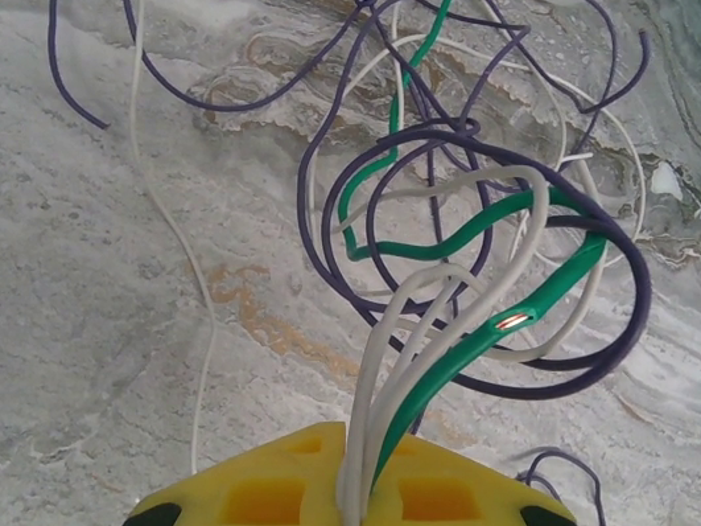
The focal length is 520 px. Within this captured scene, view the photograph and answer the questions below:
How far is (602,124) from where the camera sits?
0.24 m

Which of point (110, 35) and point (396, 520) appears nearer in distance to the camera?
point (396, 520)

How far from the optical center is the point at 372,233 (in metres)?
0.19

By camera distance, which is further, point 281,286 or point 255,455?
point 281,286

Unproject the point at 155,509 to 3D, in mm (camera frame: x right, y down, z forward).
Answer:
(-24, 30, 63)

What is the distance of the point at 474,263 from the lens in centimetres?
20.7

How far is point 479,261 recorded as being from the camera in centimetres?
20.7

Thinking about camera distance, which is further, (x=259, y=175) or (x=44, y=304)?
(x=259, y=175)

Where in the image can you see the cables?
[441,270]

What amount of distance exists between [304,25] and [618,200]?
0.529 ft

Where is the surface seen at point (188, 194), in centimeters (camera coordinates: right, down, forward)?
(-5.3, -2.2, 16.8)

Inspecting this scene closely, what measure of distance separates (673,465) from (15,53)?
305mm

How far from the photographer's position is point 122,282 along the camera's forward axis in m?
0.16

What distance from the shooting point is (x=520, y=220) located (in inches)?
8.56

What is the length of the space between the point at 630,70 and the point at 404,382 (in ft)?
0.83

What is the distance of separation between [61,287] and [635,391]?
233 mm

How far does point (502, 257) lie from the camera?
0.21 meters

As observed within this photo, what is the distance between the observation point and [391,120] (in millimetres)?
199
